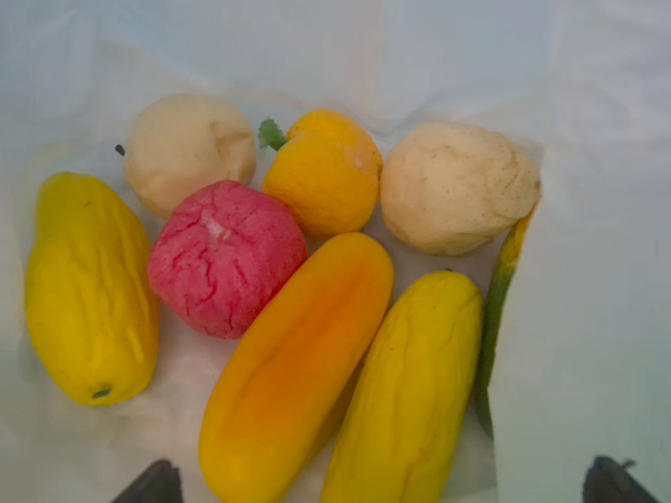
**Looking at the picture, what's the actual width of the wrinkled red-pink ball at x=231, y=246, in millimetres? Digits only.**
60

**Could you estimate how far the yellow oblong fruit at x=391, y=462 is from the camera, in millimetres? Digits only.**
175

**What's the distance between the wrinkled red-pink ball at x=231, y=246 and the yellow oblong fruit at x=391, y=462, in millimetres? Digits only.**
111

